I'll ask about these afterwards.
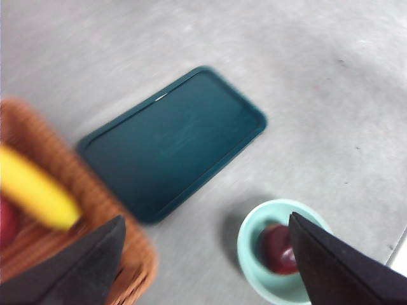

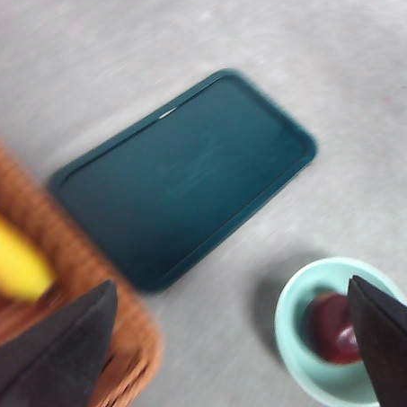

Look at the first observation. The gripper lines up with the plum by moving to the right.
